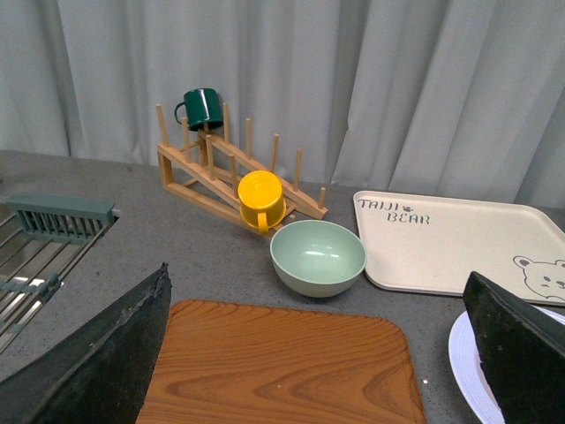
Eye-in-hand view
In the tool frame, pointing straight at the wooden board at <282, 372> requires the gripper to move down.
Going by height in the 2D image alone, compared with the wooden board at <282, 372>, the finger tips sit higher.
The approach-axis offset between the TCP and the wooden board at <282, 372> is 6.6 in.
